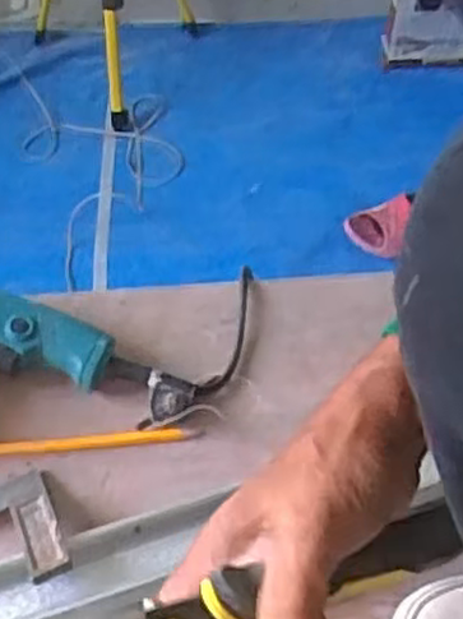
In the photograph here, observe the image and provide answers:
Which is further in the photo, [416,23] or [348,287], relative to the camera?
[416,23]

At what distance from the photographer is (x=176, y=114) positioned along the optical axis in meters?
1.809

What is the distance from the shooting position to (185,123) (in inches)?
71.13

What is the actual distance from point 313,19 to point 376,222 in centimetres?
63.4

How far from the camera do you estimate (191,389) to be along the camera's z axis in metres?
0.682

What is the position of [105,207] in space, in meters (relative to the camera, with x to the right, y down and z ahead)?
(-0.238, -0.193, 1.635)

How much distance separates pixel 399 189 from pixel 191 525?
1163mm

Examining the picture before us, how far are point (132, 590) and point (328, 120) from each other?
4.501 ft

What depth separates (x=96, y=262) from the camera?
5.171 feet

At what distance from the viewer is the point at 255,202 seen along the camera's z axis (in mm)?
1687

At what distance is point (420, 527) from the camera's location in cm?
41.6

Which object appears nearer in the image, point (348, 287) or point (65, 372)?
point (65, 372)

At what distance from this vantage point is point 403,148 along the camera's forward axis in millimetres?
1735

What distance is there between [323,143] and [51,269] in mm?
598

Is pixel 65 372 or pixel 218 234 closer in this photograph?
pixel 65 372

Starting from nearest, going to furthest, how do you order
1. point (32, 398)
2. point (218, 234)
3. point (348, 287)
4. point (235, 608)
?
1. point (235, 608)
2. point (32, 398)
3. point (348, 287)
4. point (218, 234)

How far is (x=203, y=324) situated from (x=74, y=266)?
96.5 centimetres

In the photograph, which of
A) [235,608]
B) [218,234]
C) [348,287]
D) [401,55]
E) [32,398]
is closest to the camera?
[235,608]

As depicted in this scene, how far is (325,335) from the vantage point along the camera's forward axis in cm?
71.3

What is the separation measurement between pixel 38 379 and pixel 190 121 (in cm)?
122.1

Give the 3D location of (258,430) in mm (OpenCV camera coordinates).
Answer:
(18, 88, 674)

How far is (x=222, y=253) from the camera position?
1.614 meters

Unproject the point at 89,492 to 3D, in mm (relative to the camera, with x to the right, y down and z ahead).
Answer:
(-103, 131, 651)
